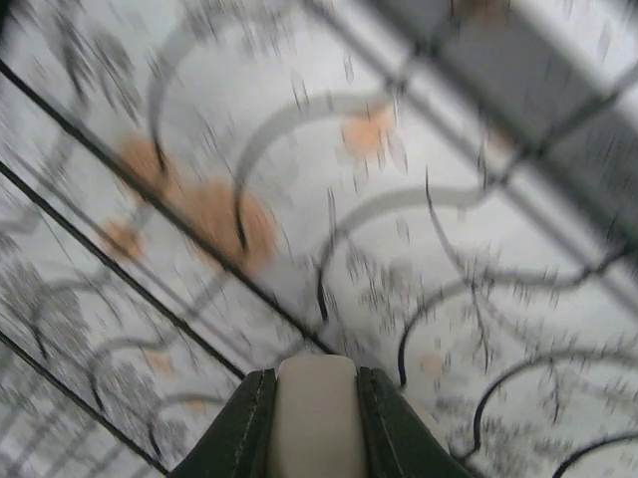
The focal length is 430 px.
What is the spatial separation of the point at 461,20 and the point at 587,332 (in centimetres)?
10.9

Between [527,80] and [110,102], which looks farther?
[110,102]

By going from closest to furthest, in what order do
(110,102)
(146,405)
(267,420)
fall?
(267,420)
(110,102)
(146,405)

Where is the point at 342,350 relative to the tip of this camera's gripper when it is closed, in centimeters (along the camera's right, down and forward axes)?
(1.0, 1.2, 8.3)

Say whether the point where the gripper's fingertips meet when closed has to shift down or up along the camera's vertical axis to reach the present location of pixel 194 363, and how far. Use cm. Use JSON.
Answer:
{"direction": "down", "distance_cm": 2.7}

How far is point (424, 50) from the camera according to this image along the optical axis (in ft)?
0.41

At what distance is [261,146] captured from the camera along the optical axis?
0.15m

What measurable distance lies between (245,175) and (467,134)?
7.7cm

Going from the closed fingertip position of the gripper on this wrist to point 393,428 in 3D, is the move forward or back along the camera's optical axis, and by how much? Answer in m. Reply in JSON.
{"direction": "back", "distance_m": 0.030}

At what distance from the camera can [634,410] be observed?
0.505ft

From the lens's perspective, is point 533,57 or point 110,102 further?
point 110,102

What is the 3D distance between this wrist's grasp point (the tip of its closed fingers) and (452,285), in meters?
0.08

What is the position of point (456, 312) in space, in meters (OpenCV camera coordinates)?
(0.049, 0.026, 0.157)

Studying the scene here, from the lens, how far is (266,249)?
6.63 inches

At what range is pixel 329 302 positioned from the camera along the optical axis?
0.561 feet

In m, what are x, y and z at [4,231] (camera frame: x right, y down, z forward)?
(-0.155, -0.004, 0.206)

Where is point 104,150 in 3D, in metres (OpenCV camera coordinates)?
(-0.086, -0.035, 0.170)

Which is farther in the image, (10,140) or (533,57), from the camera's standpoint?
(10,140)

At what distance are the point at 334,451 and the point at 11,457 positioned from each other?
34.1 cm

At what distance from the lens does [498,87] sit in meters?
0.12

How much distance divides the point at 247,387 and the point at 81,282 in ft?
0.53

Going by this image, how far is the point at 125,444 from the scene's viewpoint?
256mm

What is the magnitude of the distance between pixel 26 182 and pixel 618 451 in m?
0.27

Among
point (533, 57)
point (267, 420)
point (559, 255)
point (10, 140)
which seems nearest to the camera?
point (267, 420)

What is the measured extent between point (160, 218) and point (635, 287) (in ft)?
0.56

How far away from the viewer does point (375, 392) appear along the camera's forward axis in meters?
0.08

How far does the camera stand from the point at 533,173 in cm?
13.1
